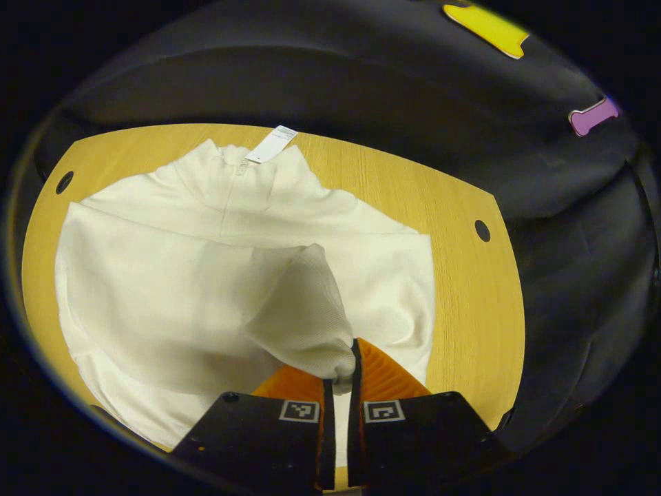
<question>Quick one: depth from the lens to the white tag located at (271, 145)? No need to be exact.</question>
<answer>28 centimetres</answer>
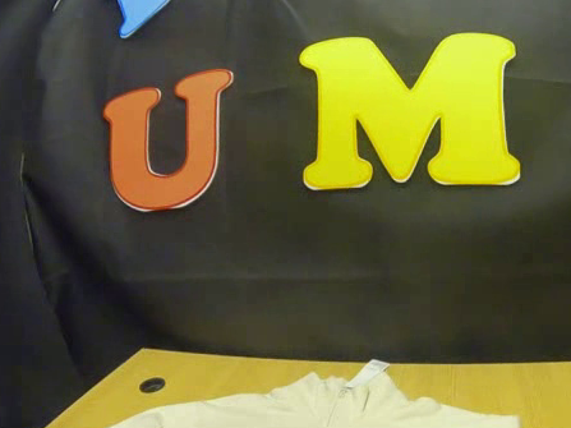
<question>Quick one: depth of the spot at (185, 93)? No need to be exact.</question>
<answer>78 centimetres</answer>
